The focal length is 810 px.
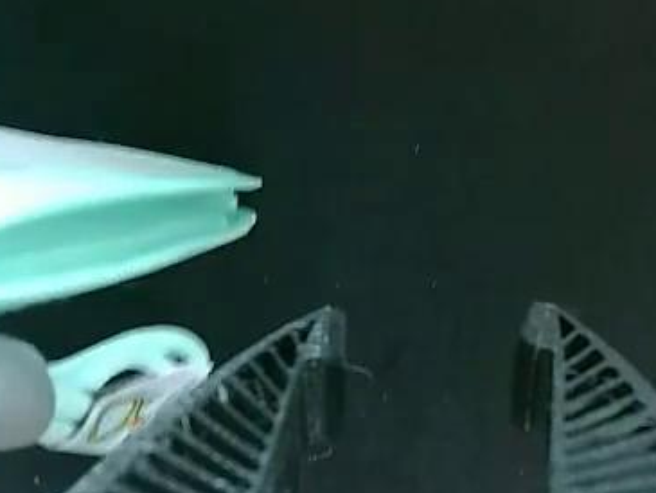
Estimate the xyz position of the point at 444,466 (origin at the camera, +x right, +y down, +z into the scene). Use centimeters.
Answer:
(4.1, 7.7, 28.4)

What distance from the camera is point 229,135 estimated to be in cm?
31.3

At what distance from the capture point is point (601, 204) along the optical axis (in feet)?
0.992

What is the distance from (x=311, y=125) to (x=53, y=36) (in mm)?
107

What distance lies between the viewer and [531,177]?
1.003 ft

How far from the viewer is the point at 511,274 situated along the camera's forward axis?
29.8 cm

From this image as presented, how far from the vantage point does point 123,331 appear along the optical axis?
299mm

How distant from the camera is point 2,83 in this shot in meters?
0.322

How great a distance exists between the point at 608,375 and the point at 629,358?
187 mm

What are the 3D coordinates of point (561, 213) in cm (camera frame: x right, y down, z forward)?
(8.9, -1.3, 30.2)

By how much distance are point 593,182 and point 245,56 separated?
0.145 meters

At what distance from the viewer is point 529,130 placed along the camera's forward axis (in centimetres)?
31.0

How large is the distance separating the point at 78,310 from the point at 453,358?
5.35 inches

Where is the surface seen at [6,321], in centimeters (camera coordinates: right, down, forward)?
(-11.4, 2.6, 30.2)

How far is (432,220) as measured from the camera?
0.995 ft

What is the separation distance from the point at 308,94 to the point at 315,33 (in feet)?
0.087

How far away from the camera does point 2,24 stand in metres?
0.327

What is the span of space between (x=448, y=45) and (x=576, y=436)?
0.243 m
